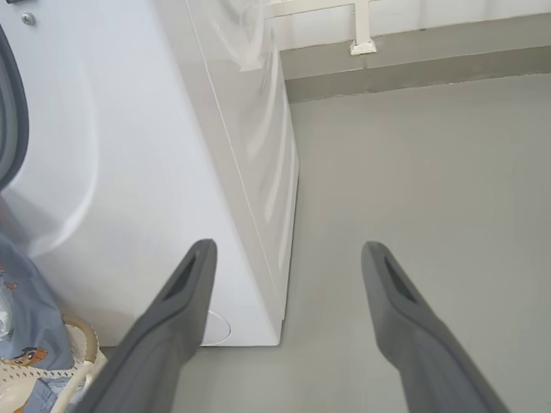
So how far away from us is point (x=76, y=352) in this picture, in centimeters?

47 centimeters

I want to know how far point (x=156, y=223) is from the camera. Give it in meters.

0.33 meters

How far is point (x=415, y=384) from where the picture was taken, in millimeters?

73 millimeters

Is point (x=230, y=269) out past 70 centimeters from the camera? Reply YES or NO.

NO

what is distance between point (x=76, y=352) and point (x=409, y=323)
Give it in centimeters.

50 centimeters

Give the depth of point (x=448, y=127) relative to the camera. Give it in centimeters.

78 centimeters

